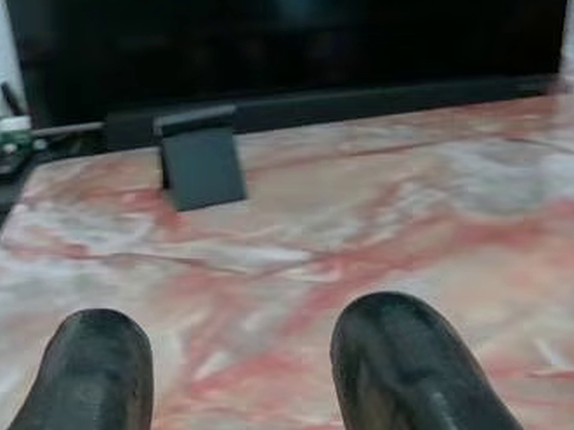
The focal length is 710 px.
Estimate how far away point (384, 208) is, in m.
0.555
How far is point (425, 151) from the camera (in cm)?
67.7
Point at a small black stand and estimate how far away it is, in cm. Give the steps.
Location: (200, 162)
Edge pixels: (193, 112), (208, 204)
Size in the image = √((208 - 193)² + (204 - 112)²) = 93 px
True size ≈ 8.0 cm
Depth = focal length · true size / size in the image = 710 · 8.0 / 93 = 61.1 cm
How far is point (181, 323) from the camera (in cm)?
42.9
